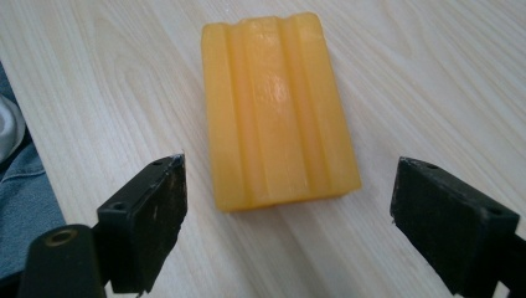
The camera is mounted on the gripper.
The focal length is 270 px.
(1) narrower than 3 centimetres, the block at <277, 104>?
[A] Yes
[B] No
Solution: [B]
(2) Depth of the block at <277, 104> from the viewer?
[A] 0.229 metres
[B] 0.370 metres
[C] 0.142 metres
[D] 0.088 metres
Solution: [C]
